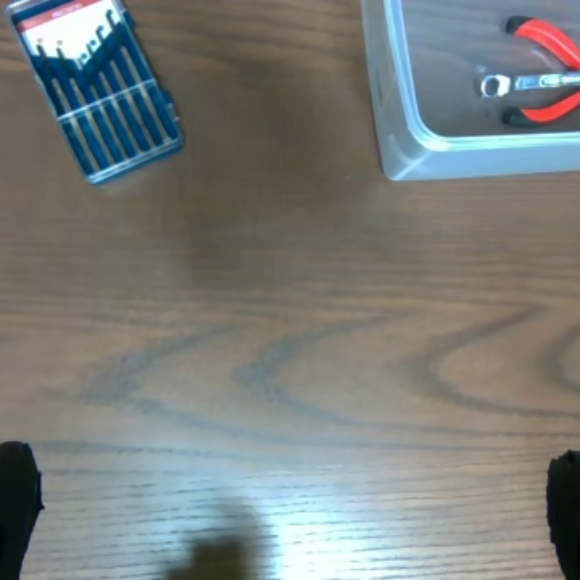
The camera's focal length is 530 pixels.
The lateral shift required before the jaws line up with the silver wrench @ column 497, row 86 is one hundred forty-eight millimetres to the right.
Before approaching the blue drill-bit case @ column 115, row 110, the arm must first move one hundred nineteen millimetres to the left and twenty-seven millimetres up.
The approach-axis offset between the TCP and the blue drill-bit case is two hundred ninety-one millimetres.
